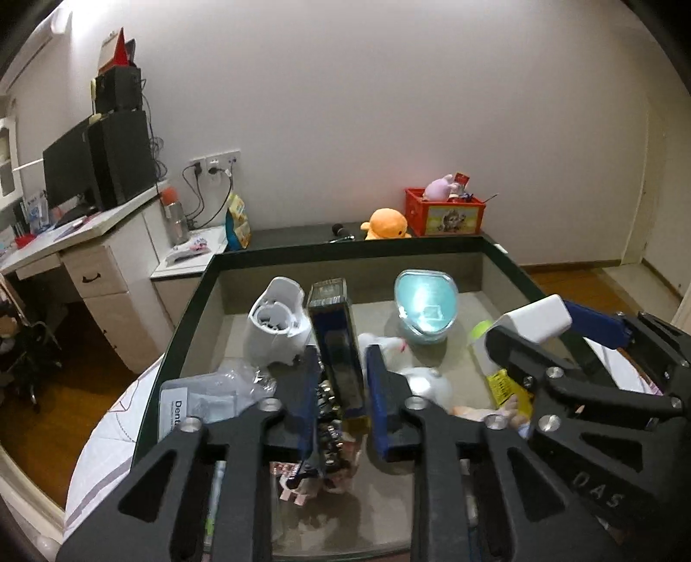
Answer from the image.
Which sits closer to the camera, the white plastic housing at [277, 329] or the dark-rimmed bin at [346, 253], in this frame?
the white plastic housing
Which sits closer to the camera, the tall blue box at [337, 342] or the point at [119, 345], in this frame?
the tall blue box at [337, 342]
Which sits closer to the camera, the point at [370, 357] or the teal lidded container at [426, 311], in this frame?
the point at [370, 357]
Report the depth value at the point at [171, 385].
Estimated at 11.3 centimetres.
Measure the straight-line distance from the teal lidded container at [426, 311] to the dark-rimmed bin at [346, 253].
Roughly 9.2 centimetres in a straight line.
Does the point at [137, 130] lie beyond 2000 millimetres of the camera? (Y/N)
N.
